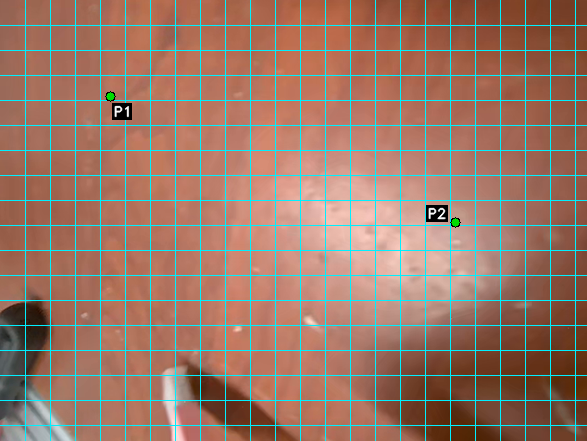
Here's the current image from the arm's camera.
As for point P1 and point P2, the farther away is point P1.
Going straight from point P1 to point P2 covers 11.1 centimeters.
